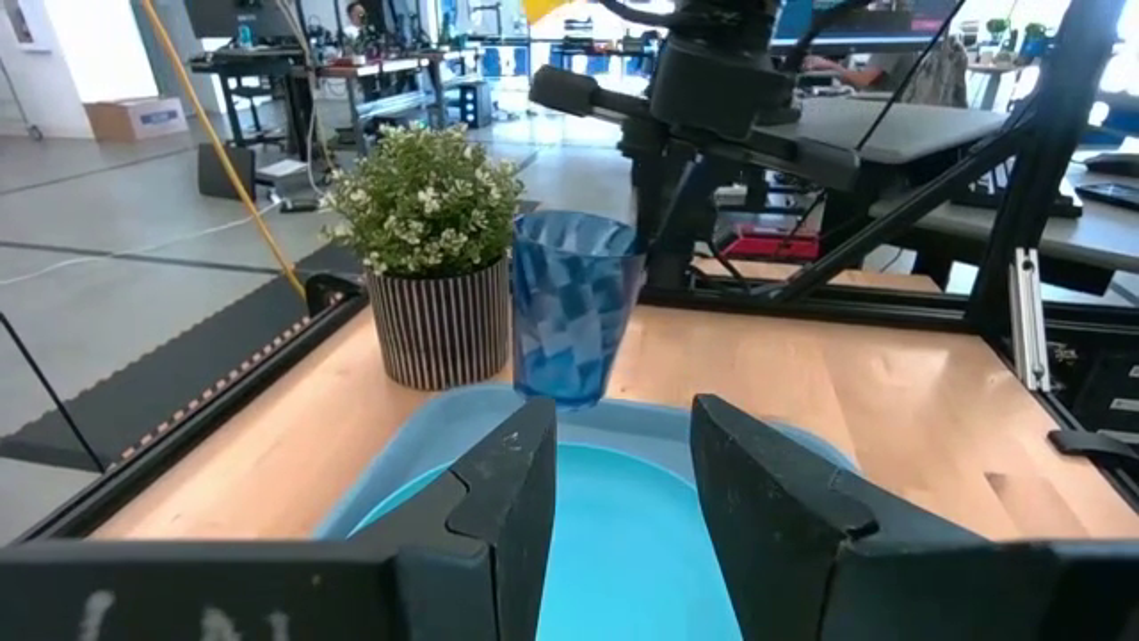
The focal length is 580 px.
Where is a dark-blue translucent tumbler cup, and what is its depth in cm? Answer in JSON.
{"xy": [566, 276], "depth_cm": 33.9}
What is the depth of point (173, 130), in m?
5.26
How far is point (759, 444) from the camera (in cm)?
8.2
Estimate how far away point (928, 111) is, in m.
1.23
